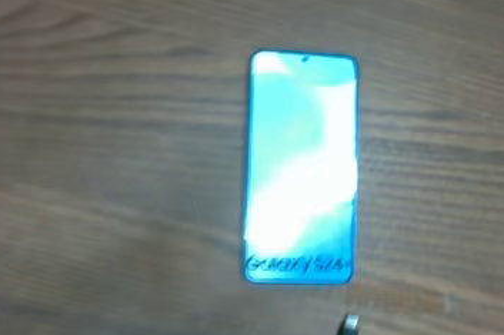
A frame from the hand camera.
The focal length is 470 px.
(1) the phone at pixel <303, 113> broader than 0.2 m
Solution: nope
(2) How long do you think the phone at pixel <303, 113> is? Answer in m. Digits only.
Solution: 0.156
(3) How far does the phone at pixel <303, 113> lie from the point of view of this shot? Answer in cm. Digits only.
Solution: 31.4
